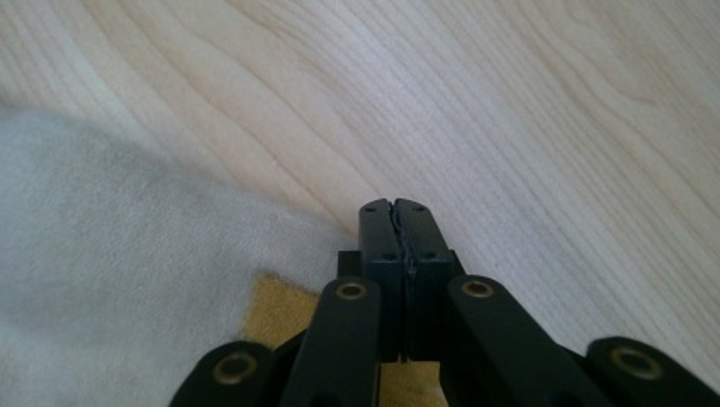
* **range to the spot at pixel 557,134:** 12.6 centimetres
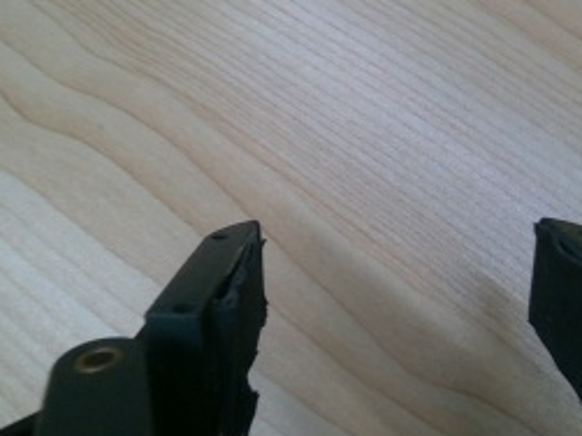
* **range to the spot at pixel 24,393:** 13.4 centimetres
